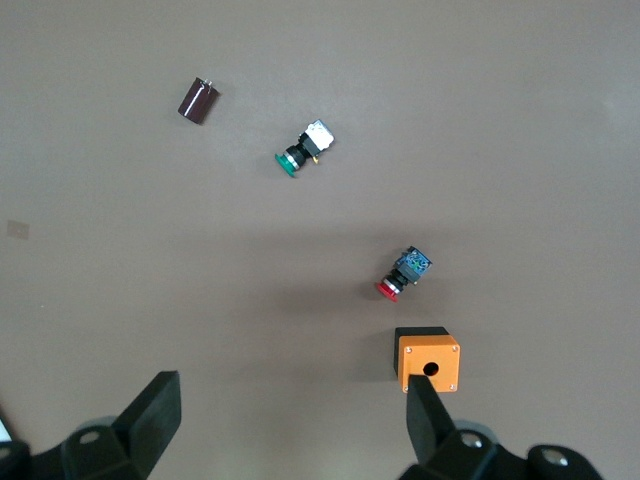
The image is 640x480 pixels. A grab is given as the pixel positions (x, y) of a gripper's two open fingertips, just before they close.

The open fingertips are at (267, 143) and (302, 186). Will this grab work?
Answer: Yes

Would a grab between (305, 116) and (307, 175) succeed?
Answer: Yes

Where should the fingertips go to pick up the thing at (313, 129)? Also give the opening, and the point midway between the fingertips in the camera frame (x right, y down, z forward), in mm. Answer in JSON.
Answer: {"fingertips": [[292, 133], [321, 168]], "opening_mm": 60, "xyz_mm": [-21, -123, 523]}

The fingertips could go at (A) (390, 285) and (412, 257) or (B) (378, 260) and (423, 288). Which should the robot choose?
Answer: B

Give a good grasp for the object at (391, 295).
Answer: [[382, 296], [420, 246]]

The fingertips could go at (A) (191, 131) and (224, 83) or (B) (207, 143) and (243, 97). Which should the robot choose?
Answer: A

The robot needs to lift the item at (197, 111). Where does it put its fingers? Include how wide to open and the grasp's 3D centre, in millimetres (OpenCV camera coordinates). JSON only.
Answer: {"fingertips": [[183, 91], [216, 113]], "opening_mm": 51, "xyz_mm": [-161, -184, 509]}

